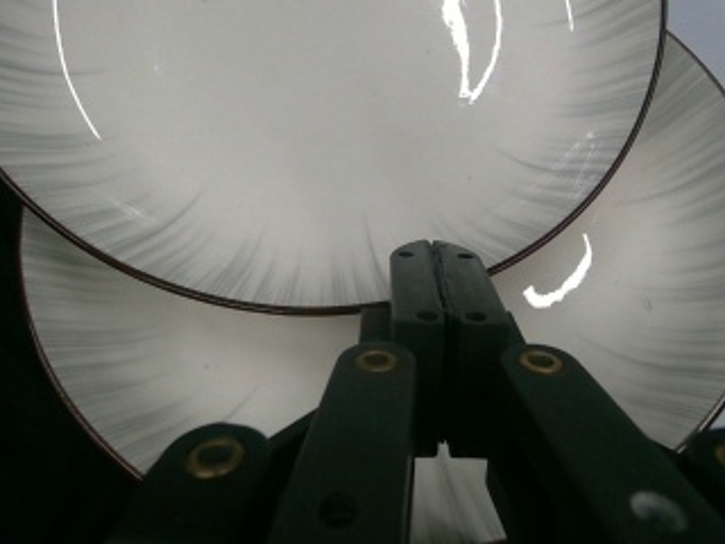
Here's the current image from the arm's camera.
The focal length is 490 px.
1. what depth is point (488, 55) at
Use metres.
0.166 m.
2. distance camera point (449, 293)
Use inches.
3.3 in.
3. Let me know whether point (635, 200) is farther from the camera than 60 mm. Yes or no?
Yes.
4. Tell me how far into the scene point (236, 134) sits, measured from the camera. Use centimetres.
15.5 cm.
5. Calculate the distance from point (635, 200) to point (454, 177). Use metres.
0.051 m.
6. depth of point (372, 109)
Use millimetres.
166 mm.
